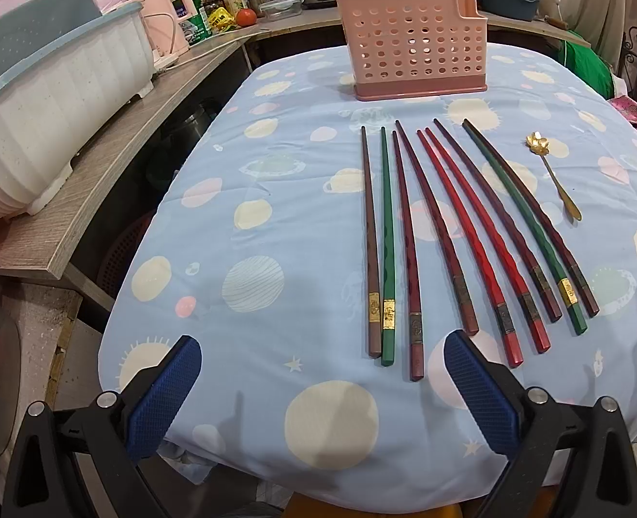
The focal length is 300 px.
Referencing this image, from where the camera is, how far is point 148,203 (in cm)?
67.2

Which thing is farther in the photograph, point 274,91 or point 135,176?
point 135,176

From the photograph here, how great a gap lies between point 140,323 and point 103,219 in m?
0.52

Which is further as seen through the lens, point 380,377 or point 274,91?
point 274,91

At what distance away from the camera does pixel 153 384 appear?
0.08 meters

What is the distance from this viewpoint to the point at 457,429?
0.420 ft

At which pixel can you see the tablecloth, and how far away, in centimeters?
(271, 204), 25.7 centimeters

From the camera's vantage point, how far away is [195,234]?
25.6 cm

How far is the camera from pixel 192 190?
29.8 cm

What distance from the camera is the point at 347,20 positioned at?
255 millimetres

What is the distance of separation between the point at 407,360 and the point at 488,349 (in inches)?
1.94

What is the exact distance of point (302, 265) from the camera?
21.2 cm

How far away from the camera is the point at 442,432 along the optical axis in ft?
0.42

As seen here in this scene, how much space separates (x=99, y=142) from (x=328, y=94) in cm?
34.5

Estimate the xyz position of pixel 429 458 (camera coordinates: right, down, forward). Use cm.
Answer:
(5.8, 10.6, 12.3)

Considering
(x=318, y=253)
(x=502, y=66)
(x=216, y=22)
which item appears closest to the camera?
(x=318, y=253)

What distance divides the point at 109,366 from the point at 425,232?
0.28 m

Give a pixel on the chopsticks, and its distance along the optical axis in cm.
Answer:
(469, 232), 19.2 cm

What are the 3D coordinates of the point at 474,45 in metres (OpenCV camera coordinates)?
(0.195, -0.263, 0.261)

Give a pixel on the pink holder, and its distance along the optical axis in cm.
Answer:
[416,54], 27.9 cm
